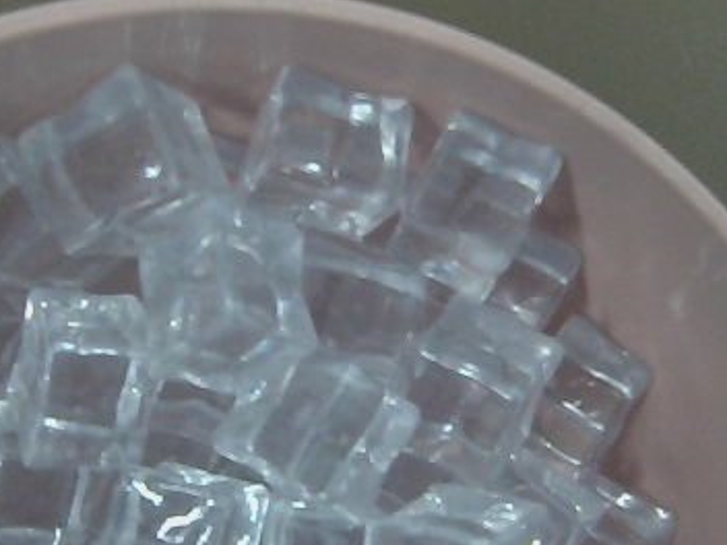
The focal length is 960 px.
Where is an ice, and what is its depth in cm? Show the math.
Position in the image: (329, 149)
Endpoints: (255, 132), (403, 178)
Span in pixels = sqrt((403 - 255)^2 + (178 - 132)^2) = 155 px
True span: about 2.6 cm
Depth = focal length * true span / span in pixels = 960 * 2.6 / 155 = 16.1 cm
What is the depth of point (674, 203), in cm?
14.8
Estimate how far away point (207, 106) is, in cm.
15.8
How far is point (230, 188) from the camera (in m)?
0.160
